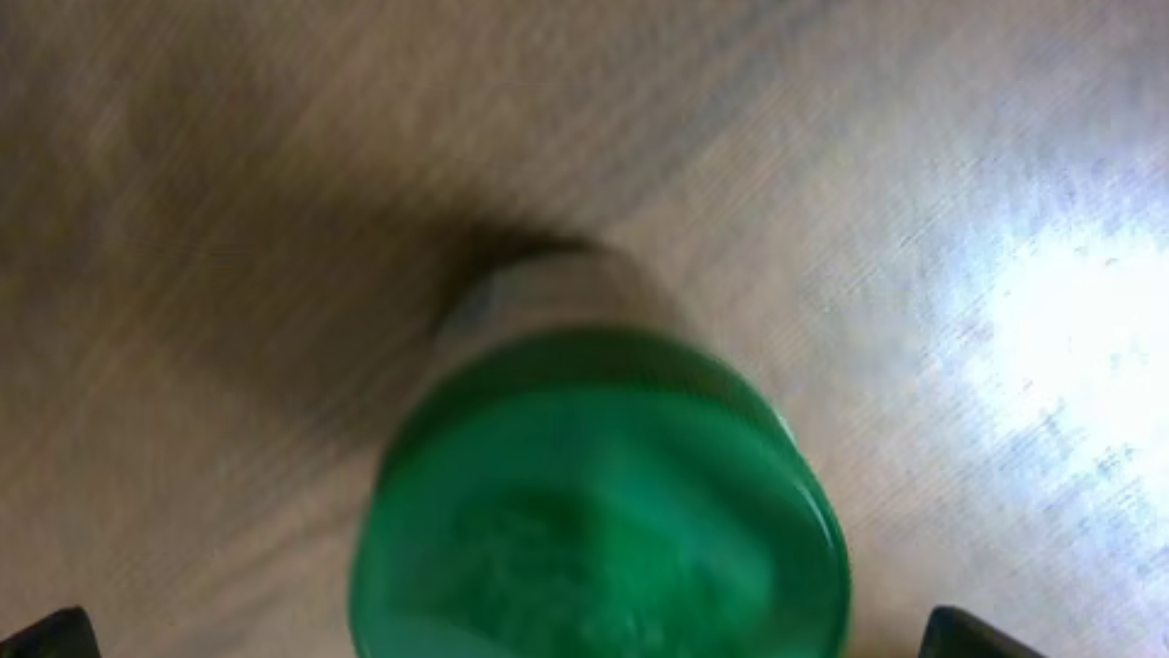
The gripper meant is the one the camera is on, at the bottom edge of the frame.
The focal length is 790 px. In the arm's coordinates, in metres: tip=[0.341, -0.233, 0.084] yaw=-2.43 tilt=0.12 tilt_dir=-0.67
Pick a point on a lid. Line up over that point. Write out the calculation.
Lid: at (595, 564)
Where the gripper would land: (518, 622)
Gap right in the picture ≈ 0.009 m
Gap up in the picture ≈ 0.009 m
Picture right, in the arm's axes = (cos(yaw), sin(yaw)) = (cos(-2.43), sin(-2.43)) = (-0.757, -0.653)
Picture up, in the arm's axes = (-sin(yaw), cos(yaw)) = (0.653, -0.757)
Move = gap right * picture right + gap up * picture up = 0.009 * (-0.757, -0.653) + 0.009 * (0.653, -0.757) = (-0.001, -0.013) m
Target = tip + move = (0.341, -0.233) + (-0.001, -0.013) = (0.340, -0.246) m
Distance to move = sqrt((-0.001)^2 + (-0.013)^2) = 0.013 m
Already lined up (within 0.02 m)? 0.013 < 0.02, so yes
